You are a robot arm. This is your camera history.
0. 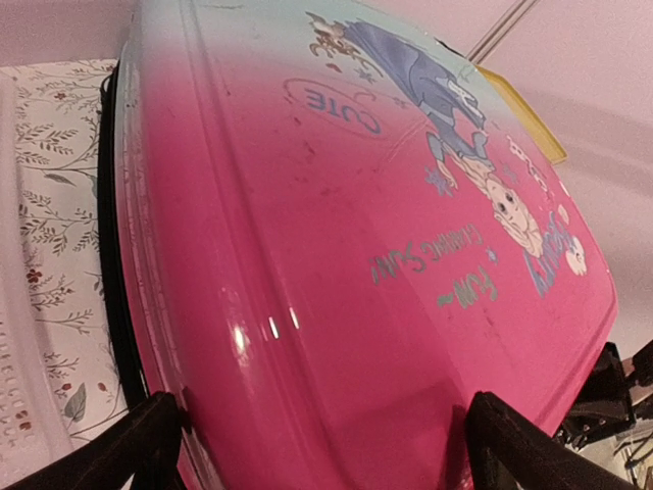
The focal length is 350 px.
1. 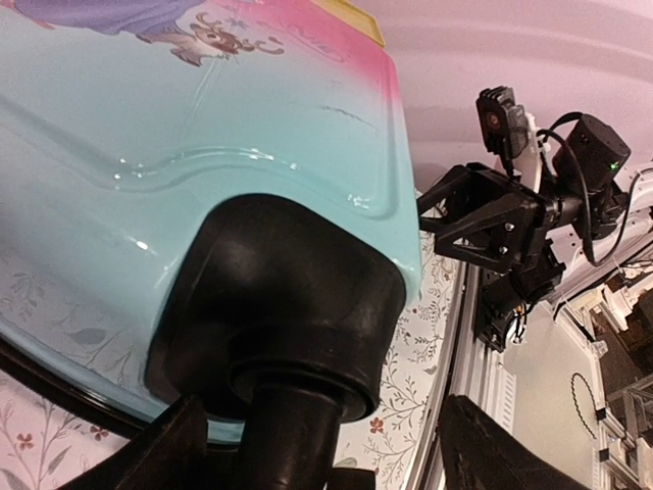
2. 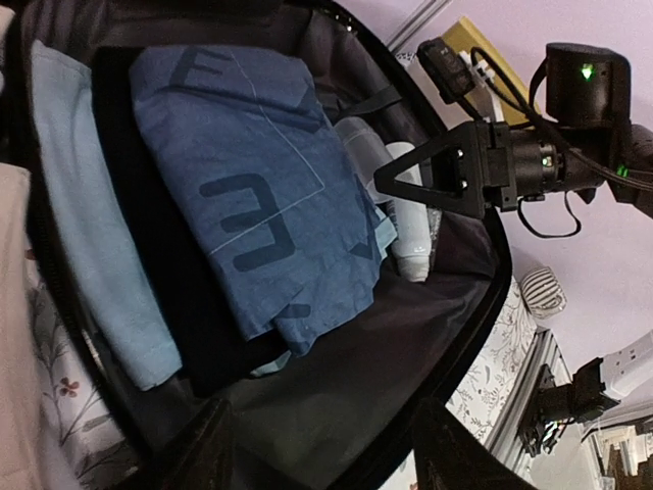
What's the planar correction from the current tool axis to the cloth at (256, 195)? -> Left: 1.6 in and up: 0.9 in
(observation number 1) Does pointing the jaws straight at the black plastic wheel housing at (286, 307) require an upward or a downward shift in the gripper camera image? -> Up
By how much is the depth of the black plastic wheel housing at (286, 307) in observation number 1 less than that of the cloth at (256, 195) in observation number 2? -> 4.7 in
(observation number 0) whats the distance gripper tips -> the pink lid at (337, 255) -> Approximately 1.9 in
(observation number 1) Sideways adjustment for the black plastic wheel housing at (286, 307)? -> Left: 0.4 in
